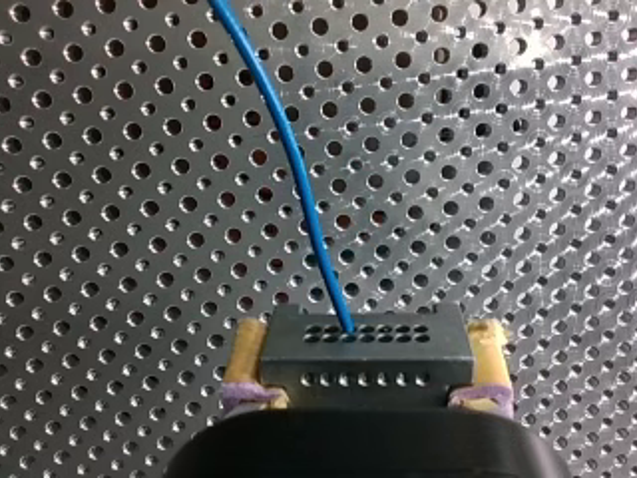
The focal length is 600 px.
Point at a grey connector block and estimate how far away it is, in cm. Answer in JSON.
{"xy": [391, 365], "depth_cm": 10.1}
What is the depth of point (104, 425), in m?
0.338
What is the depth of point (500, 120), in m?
0.307
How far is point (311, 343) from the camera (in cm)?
10.5
